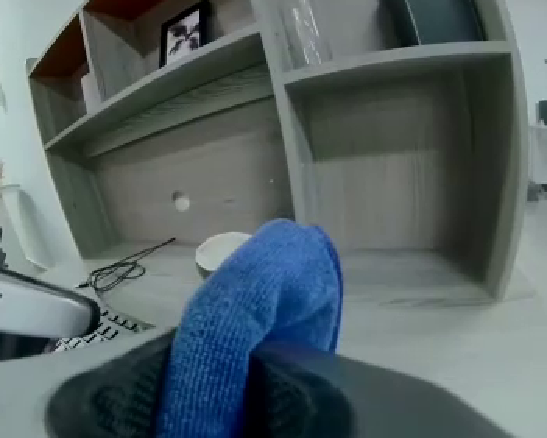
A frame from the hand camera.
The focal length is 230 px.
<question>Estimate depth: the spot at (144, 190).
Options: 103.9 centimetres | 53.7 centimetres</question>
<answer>53.7 centimetres</answer>
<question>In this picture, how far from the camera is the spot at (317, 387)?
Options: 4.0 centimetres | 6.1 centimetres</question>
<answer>6.1 centimetres</answer>
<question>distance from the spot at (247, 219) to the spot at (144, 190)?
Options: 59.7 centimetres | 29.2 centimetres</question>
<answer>29.2 centimetres</answer>
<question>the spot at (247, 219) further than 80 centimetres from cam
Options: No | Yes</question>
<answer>No</answer>
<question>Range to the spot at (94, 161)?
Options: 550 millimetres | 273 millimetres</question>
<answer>550 millimetres</answer>
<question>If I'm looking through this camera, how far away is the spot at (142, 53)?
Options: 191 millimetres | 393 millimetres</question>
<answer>393 millimetres</answer>
